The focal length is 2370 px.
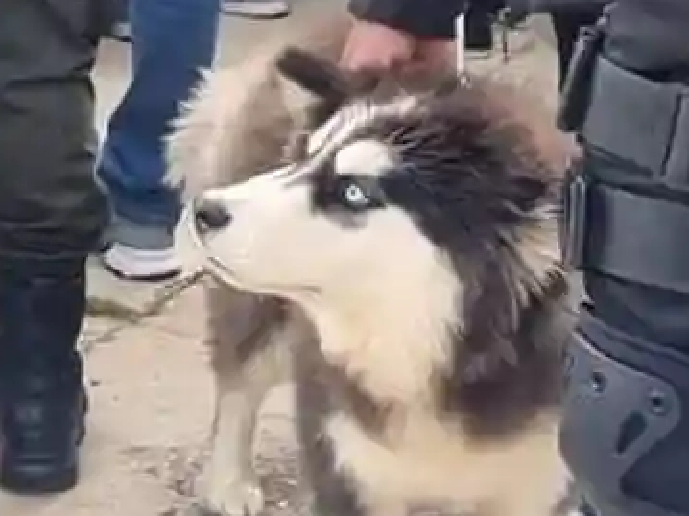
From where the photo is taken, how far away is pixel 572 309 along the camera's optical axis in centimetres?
244

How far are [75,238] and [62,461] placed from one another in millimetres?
314

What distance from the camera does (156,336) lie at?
3848 mm

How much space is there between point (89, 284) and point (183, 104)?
0.36 m

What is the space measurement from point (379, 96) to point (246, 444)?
0.87 meters

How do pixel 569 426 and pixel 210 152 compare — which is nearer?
pixel 569 426

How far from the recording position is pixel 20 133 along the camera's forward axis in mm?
3082

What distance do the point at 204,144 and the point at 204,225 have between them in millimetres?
693

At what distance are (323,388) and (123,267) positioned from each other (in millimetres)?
1557

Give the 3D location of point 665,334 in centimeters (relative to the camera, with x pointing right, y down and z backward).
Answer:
(23, 6, -169)

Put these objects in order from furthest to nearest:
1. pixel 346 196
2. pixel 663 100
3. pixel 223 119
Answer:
pixel 223 119 > pixel 346 196 > pixel 663 100

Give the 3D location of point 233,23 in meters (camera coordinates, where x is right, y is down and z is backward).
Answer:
(-0.27, -0.57, -5.83)

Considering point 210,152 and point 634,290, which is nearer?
point 634,290

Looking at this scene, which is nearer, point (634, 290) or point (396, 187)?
point (634, 290)

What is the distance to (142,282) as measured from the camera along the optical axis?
4.06 metres

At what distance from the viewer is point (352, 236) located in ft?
7.77

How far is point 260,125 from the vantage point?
2850 mm

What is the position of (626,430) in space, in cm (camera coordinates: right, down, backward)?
(20, 12, -168)

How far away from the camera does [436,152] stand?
238 centimetres

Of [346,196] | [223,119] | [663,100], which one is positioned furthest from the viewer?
[223,119]

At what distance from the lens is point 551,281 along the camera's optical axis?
2.41 metres

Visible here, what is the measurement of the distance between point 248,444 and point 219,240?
2.77ft

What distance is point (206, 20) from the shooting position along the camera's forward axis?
3945 mm
